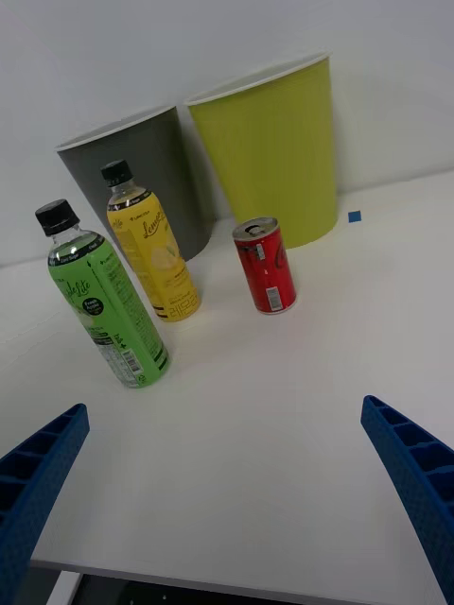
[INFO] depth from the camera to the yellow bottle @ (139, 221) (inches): 16.5
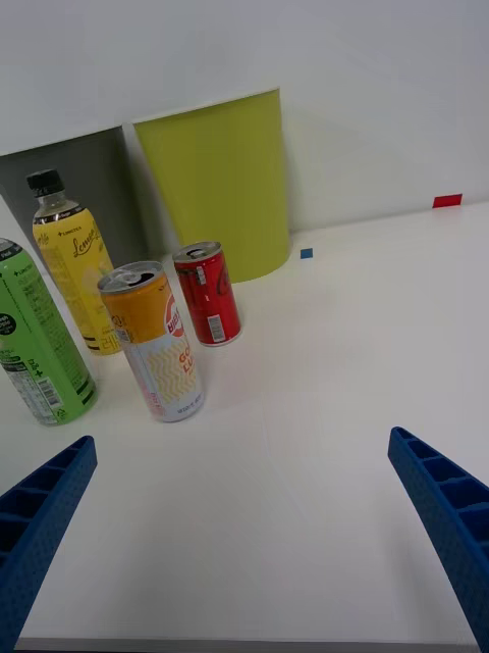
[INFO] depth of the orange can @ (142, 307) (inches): 11.6
